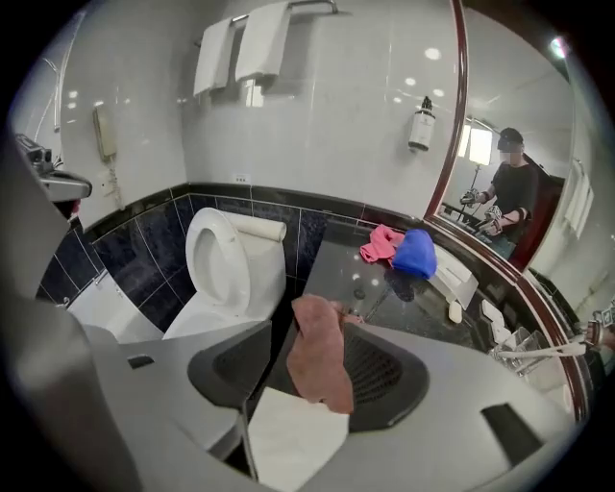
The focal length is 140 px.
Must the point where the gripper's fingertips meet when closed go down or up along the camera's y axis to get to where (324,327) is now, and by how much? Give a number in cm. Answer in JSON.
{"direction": "down", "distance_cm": 5.1}

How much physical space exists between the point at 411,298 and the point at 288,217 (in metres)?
0.52

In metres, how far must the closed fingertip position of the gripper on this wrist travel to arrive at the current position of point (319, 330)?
0.09

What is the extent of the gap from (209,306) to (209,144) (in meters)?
0.75

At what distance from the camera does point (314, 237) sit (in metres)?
0.63

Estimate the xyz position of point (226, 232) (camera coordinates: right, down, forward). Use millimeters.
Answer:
(-273, -56, 439)

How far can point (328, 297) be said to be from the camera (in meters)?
0.27

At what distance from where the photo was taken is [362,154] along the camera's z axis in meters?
0.41

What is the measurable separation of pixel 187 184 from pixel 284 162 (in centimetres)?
61.0

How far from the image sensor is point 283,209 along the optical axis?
58.8 cm

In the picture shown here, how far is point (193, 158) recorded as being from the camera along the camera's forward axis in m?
0.55

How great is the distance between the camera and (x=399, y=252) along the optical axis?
345 millimetres

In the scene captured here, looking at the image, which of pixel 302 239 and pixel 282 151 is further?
pixel 302 239

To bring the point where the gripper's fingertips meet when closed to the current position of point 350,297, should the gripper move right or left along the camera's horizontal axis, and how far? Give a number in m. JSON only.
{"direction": "right", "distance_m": 0.087}

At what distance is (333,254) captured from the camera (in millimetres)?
386

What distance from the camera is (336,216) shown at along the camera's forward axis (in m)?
0.55

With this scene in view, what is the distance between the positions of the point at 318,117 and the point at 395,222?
455mm

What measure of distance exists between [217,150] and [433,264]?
0.87 meters

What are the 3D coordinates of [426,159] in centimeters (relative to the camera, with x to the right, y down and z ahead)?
(38.3, -29.1, 35.4)

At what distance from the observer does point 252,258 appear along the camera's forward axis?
0.52m

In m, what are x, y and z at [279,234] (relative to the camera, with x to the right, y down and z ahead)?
(-0.121, -0.056, 0.575)

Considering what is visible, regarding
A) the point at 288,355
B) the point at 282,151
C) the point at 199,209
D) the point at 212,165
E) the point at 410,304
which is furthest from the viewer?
the point at 199,209

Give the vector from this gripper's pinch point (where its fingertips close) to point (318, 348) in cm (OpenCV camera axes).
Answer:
(1.8, 6.8, 5.0)

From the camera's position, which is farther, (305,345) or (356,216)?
(356,216)

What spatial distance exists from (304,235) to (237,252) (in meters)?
0.29

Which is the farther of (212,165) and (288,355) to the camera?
(212,165)

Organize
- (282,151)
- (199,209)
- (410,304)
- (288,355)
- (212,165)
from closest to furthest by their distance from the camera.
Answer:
(288,355) < (410,304) < (282,151) < (212,165) < (199,209)
